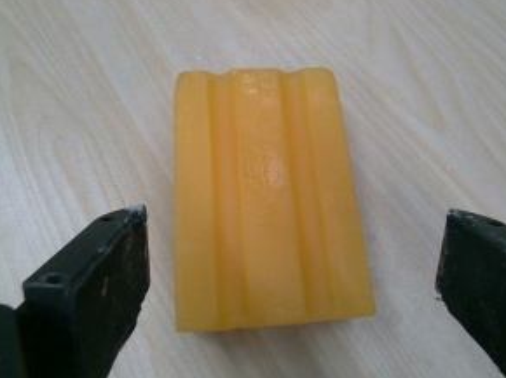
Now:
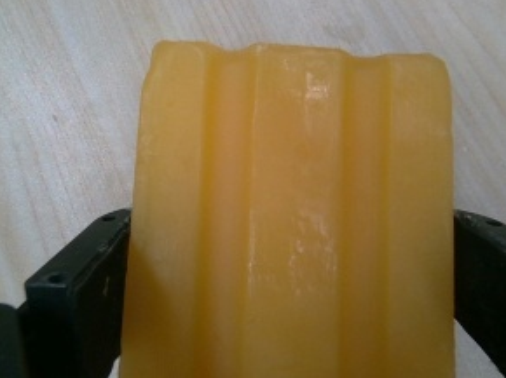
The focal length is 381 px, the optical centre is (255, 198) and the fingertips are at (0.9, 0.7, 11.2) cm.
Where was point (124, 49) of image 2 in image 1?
[151, 89]
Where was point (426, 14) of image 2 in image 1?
[328, 58]
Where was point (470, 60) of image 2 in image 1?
[356, 79]
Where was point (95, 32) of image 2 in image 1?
[133, 81]
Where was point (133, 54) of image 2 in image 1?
[157, 91]
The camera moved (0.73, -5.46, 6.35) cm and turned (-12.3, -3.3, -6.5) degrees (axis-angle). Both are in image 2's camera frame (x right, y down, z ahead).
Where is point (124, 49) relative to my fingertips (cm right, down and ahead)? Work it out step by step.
Match in image 1: (151, 89)
Lens distortion: small
Corrected for the turn = (151, 89) rotated by (12.3, 3.3, 6.5) degrees = (185, -16)
Parallax in y = -16 - 49 = -65 px
Pixels from centre = -16 - 198 = -214 px
Depth = (focal length * move down - pixels from centre * move ahead) / parallax = (381 * (-5.46) - (-214) * 6.35) / (-65) = (-2080.26 - (-1358.9)) / (-65) = -721.36 / (-65) = 11.1 cm
Right of the camera = (x - centre x) * depth / focal length = (124 - 255) * 11.1 / 381 = -3.8 cm
Down from the camera = (y - centre y) * depth / focal length = (49 - 198) * 11.1 / 381 = -4.3 cm
From the fingertips = (right, down, depth) - fingertips = (-3.8, -4.3, 11.1) - (0.9, 0.7, 11.2) = (-4.7, -5.0, -0.1) cm
Is that point where the fingertips would close? no
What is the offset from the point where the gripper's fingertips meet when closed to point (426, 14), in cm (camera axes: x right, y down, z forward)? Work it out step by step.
Match in image 1: (328, 58)
Lens distortion: small
Corrected for the turn = (328, 58) rotated by (12.3, 3.3, 6.5) degrees = (383, -35)
Parallax in y = -35 - 14 = -49 px
Pixels from centre = -35 - 198 = -233 px
Depth = (focal length * move down - pixels from centre * move ahead) / parallax = (381 * (-5.46) - (-233) * 6.35) / (-49) = (-2080.26 - (-1479.55)) / (-49) = -600.71 / (-49) = 12.3 cm
Right of the camera = (x - centre x) * depth / focal length = (426 - 255) * 12.3 / 381 = 5.5 cm
Down from the camera = (y - centre y) * depth / focal length = (14 - 198) * 12.3 / 381 = -5.9 cm
From the fingertips = (right, down, depth) - fingertips = (5.5, -5.9, 12.3) - (0.9, 0.7, 11.2) = (4.6, -6.6, 1.1) cm
Is that point where the fingertips would close? no
